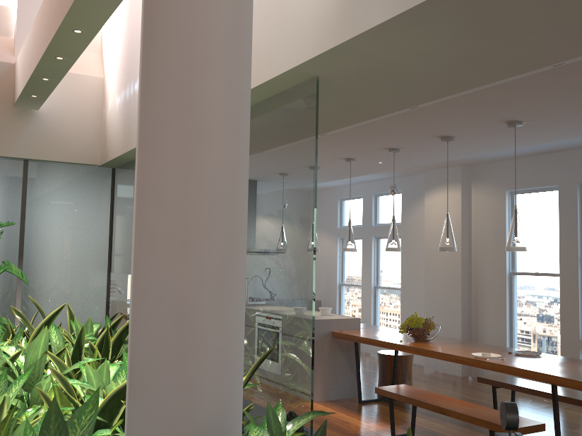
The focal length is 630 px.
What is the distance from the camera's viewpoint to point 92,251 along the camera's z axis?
5.78 meters

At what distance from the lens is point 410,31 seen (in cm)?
225

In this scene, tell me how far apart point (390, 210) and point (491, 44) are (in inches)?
290

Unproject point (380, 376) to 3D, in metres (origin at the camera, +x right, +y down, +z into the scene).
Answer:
(0.97, 1.72, 6.81)

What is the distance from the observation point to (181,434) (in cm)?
163

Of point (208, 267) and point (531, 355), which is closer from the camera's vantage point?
point (208, 267)

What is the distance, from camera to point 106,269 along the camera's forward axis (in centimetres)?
584

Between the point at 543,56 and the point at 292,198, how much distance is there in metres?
1.23

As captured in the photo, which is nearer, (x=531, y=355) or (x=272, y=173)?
(x=272, y=173)

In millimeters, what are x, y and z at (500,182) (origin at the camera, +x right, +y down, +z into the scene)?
(2585, -441, 7731)

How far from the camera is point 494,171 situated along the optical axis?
7.82 metres

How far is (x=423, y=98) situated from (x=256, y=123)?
871 millimetres

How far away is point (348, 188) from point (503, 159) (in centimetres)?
340

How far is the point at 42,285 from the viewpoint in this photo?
219 inches

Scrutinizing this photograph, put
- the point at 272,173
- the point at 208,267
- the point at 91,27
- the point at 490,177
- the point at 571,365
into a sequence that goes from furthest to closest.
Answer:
the point at 490,177
the point at 571,365
the point at 91,27
the point at 272,173
the point at 208,267

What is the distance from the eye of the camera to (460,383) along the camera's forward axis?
297 inches

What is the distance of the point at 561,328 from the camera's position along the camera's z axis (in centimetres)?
690

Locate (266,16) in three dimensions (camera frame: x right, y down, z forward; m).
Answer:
(-0.12, -0.95, 2.95)

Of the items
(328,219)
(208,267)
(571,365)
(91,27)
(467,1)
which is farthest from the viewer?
(328,219)

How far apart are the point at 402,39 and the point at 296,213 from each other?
953 millimetres

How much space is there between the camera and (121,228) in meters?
5.54

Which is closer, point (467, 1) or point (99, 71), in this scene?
point (467, 1)

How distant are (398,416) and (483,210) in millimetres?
3199
